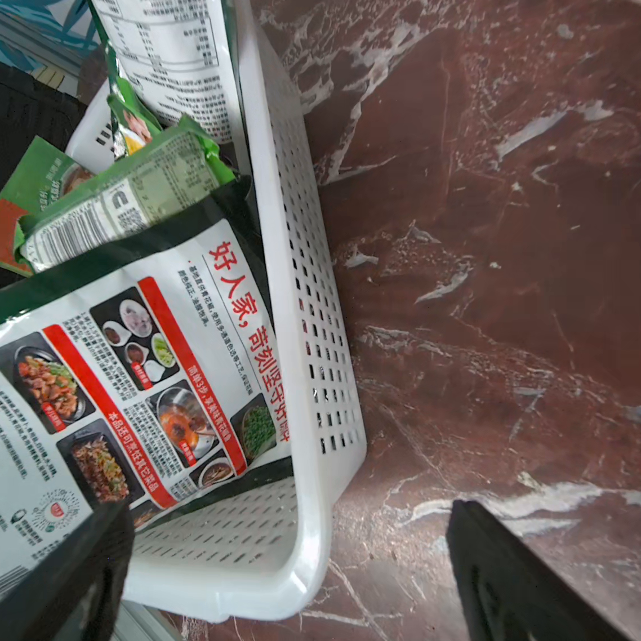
Relative to where the gripper currently aims, the white basket seen at (237,559) lies 0.02 meters to the left and 0.08 meters down.
Along the gripper's pointing direction, the white basket seen at (237,559) lies ahead of the fingertips by 0.04 meters.
